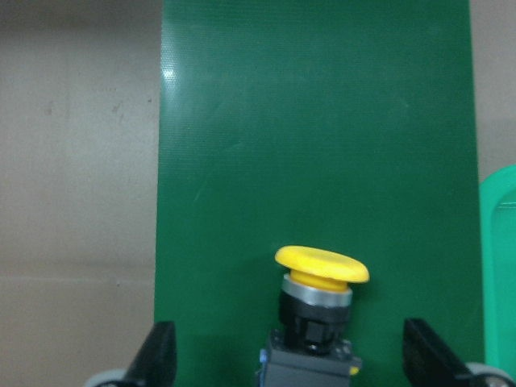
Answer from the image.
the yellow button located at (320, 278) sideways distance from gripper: Right by 0.5 inches
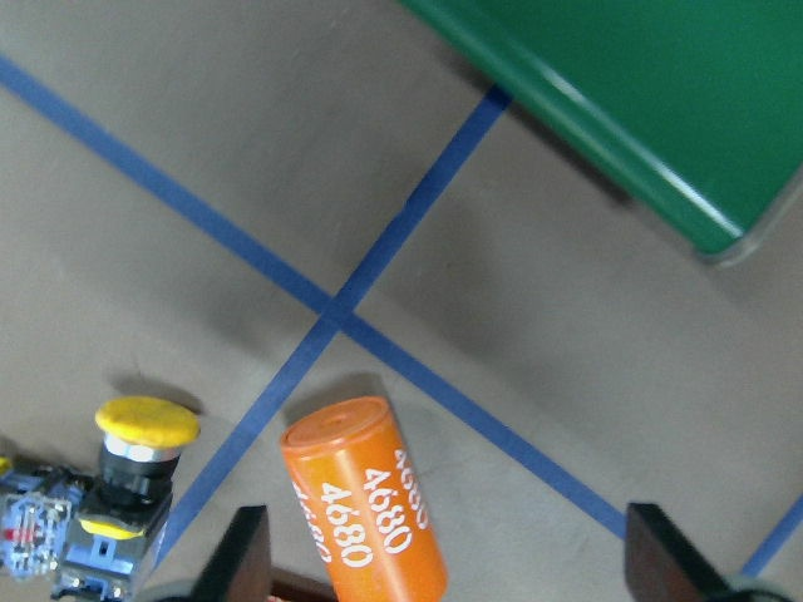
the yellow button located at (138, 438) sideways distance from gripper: Left by 4.3 inches
